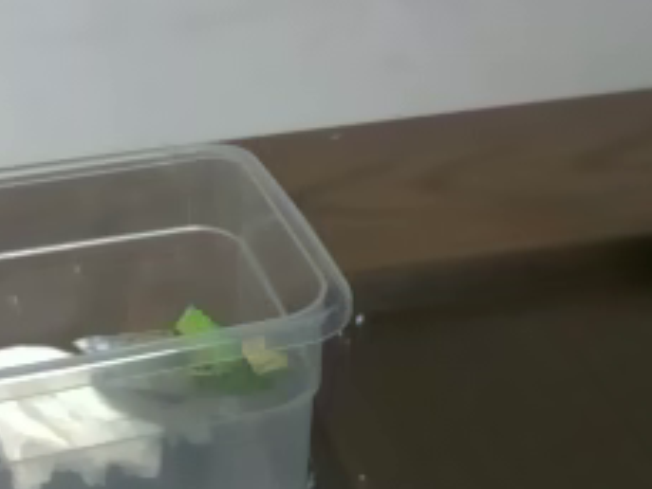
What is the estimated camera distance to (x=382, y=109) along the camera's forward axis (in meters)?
0.65

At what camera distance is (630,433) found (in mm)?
371

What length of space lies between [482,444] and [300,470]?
96 mm

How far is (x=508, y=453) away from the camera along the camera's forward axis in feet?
1.18

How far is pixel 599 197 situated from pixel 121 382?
377mm

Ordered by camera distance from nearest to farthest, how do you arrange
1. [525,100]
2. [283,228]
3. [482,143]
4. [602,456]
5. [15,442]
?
1. [15,442]
2. [283,228]
3. [602,456]
4. [482,143]
5. [525,100]

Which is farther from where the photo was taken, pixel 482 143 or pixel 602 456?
pixel 482 143

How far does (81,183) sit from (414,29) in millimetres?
343

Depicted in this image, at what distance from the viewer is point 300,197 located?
1.797 ft

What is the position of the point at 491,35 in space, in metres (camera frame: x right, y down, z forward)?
(0.108, -0.140, 0.650)

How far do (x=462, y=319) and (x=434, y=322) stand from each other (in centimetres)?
1.4

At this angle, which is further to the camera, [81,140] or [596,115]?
[596,115]

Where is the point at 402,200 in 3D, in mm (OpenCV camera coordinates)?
(42, -25, 546)

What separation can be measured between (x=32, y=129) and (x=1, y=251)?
249 millimetres

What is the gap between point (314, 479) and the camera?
340 millimetres

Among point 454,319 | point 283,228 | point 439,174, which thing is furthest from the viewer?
point 439,174

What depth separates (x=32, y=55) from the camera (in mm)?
556

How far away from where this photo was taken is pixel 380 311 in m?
0.44

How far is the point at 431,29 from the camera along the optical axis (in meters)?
0.64

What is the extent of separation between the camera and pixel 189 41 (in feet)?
1.91

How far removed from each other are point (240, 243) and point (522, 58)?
384mm

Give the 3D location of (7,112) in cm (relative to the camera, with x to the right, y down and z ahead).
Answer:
(-20.1, -8.3, 56.6)

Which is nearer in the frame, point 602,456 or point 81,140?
point 602,456
